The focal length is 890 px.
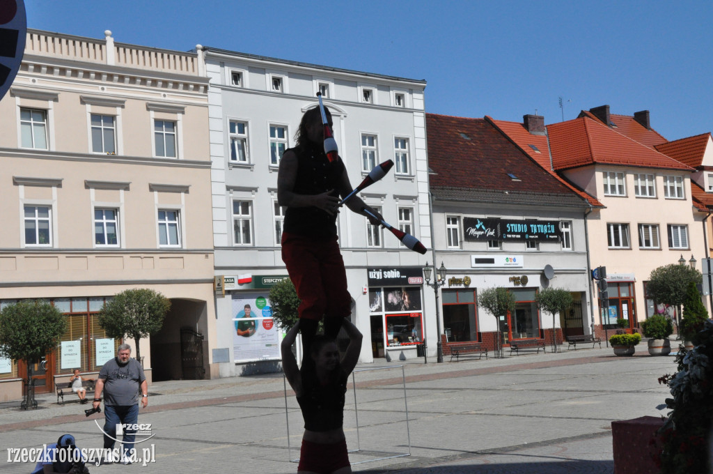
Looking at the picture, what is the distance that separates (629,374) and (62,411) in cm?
1427

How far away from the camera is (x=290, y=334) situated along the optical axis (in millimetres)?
5062

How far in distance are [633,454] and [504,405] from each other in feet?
33.1

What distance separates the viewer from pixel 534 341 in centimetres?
3903

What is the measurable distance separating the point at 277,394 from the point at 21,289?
32.2 feet

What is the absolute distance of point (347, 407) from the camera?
37.8ft

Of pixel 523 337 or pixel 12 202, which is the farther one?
pixel 523 337

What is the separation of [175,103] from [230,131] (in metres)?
2.65

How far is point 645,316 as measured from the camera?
48.2 metres

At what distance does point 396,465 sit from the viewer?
32.9 ft

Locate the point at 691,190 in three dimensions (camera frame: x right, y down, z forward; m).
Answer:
(20.11, -2.78, 53.56)

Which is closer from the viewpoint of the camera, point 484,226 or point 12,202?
point 12,202

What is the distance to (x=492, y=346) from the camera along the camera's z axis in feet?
136

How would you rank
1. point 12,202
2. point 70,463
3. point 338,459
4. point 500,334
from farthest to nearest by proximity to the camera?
point 500,334
point 12,202
point 70,463
point 338,459

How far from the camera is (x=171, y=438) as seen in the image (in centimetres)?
1452

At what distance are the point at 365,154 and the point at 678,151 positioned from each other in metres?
27.6

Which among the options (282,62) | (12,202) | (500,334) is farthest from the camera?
(500,334)

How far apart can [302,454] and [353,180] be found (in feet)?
104

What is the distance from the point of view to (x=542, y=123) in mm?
53969

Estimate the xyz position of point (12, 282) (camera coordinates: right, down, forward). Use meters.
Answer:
(-10.76, 1.43, 27.91)

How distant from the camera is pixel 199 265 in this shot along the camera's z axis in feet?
106

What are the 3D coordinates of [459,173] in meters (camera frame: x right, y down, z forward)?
(4.96, -3.04, 43.03)

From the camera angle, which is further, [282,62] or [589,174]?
[589,174]
